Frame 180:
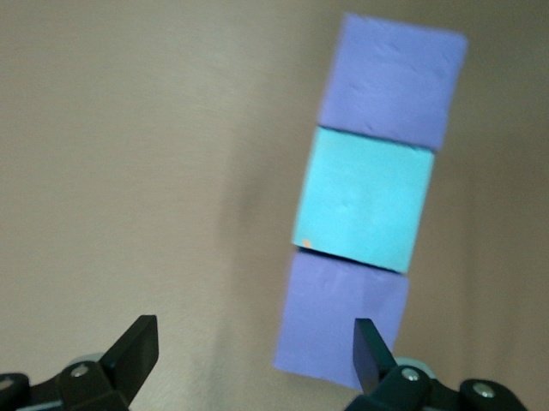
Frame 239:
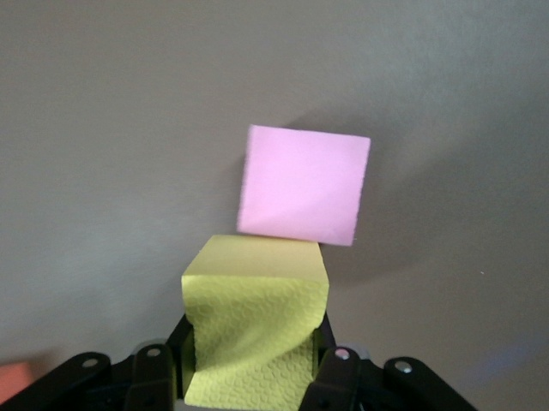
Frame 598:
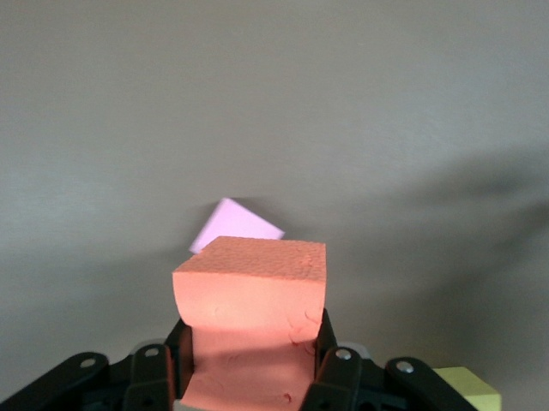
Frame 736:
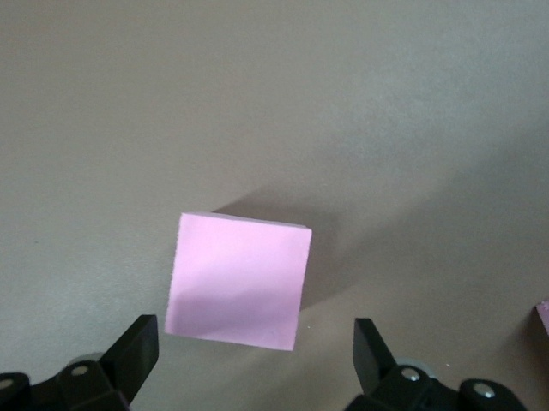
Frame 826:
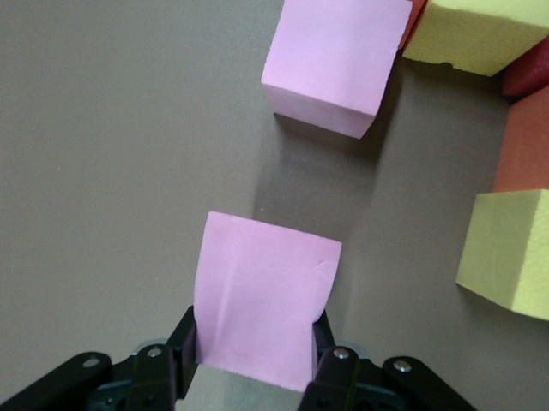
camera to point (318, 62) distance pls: 16.8 centimetres
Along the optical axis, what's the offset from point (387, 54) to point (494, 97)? 4.7 centimetres
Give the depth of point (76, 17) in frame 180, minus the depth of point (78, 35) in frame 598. -11.9 centimetres
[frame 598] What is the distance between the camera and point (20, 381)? 34.8 centimetres
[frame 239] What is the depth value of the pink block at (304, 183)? 18.1 centimetres
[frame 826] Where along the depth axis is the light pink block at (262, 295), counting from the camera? 14.2 centimetres
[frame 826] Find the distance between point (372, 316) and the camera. 22.3 centimetres
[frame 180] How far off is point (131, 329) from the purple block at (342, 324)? 9.7 centimetres
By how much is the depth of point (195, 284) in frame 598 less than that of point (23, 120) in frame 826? 12.1 centimetres
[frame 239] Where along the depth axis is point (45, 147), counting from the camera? 24.9 centimetres
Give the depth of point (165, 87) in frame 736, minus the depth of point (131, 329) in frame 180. 8.6 centimetres
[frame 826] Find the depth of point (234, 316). 14.2 centimetres
